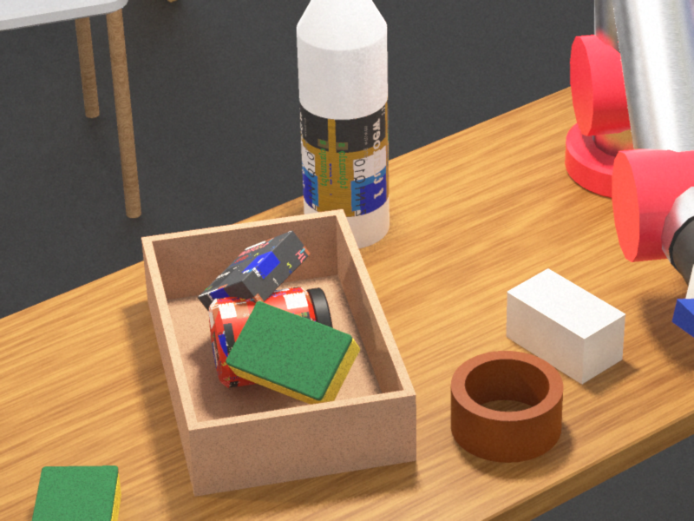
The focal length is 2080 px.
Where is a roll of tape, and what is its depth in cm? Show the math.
Location: (506, 427)
Endpoints: (450, 404), (561, 408)
Size in the image = sqrt((561 - 450)**2 + (408 - 404)**2) = 111 px
True size ~ 9.8 cm
Distance = focal length * true size / size in the image = 2080 * 9.8 / 111 = 183.6 cm
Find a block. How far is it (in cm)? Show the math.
Location: (565, 326)
Endpoints: (508, 291), (621, 360)
Size in the image = sqrt((621 - 508)**2 + (360 - 291)**2) = 132 px
True size ~ 12.5 cm
Distance = focal length * true size / size in the image = 2080 * 12.5 / 132 = 197.0 cm
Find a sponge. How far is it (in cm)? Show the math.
Location: (292, 354)
Endpoints: (240, 334), (346, 376)
Size in the image = sqrt((346 - 240)**2 + (376 - 334)**2) = 114 px
True size ~ 10.4 cm
Distance = focal length * true size / size in the image = 2080 * 10.4 / 114 = 189.8 cm
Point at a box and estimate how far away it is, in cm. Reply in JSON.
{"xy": [258, 270], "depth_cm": 190.7}
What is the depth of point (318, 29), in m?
1.99
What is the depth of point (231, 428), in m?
1.78
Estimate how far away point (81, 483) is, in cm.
178.5
